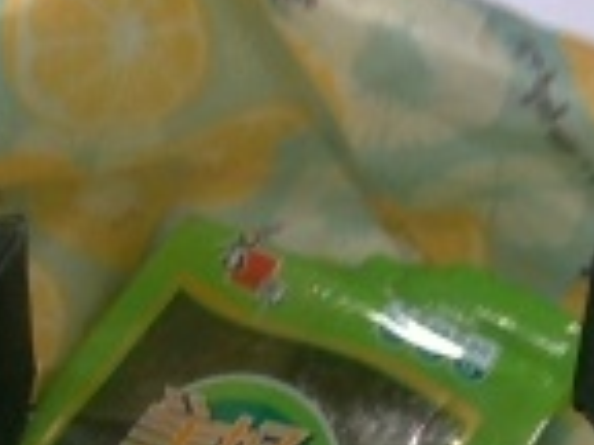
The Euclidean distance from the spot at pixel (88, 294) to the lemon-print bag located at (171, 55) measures 7.0 centimeters.
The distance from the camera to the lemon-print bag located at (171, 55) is 18.7 centimeters.
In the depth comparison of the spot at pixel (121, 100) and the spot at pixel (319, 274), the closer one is the spot at pixel (121, 100).
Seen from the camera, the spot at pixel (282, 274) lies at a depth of 23.0 centimeters.
